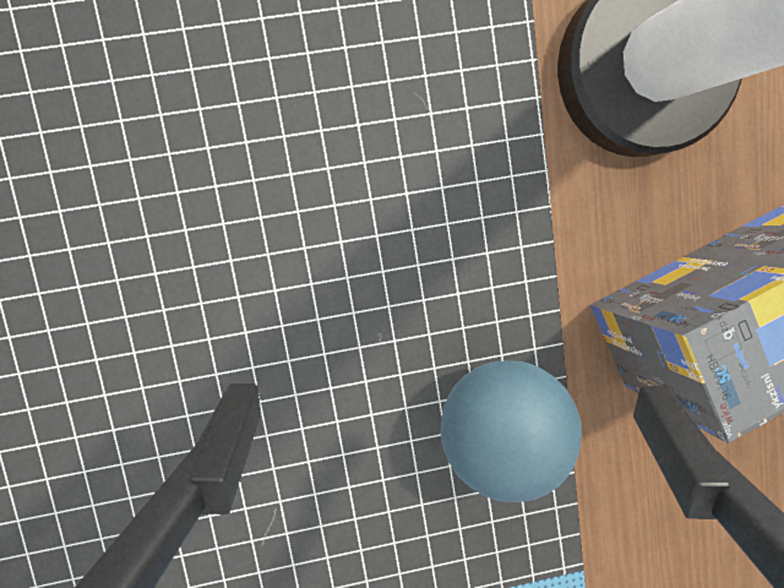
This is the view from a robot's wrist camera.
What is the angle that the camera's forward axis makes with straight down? 10°
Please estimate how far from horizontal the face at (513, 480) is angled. 25°
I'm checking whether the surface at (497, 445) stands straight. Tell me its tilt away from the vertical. 64°
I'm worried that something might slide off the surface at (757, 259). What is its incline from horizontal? 90°
